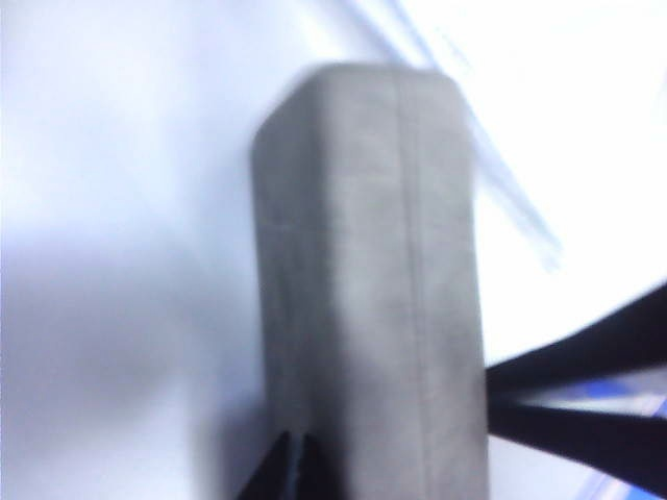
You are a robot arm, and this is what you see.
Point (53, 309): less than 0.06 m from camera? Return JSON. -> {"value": false}
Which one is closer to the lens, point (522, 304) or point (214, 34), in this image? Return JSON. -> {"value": "point (214, 34)"}
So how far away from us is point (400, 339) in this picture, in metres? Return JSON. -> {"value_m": 0.076}
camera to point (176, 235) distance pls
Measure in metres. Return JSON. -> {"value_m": 0.129}
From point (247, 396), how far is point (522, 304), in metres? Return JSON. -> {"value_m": 0.127}
